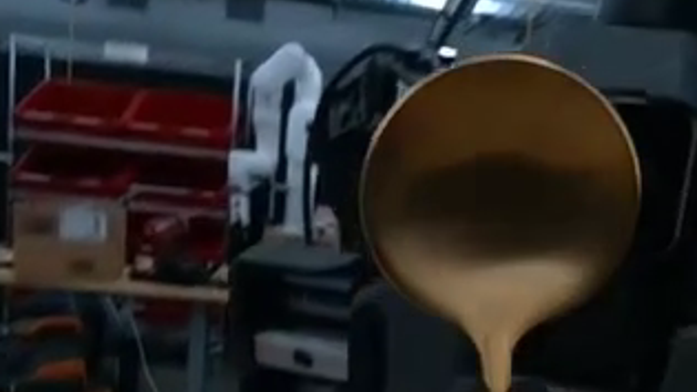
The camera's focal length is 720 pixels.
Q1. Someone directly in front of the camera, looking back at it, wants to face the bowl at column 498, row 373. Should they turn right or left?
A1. Left.

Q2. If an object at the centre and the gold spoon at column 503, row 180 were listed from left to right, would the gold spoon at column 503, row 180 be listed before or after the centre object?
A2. After.

